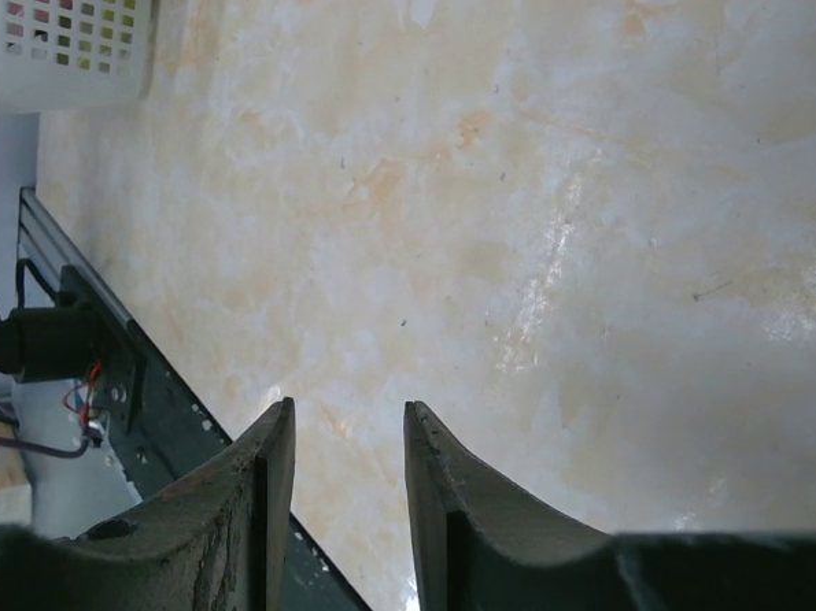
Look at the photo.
Query: With 54 cm more along my pointing direction, would I still be short of the basket at 63,45? True or false?
Result: False
Query: Looking at the image, how far left or right of the fingertips is the basket at 63,45? Measure in cm.
Result: 17.8 cm left
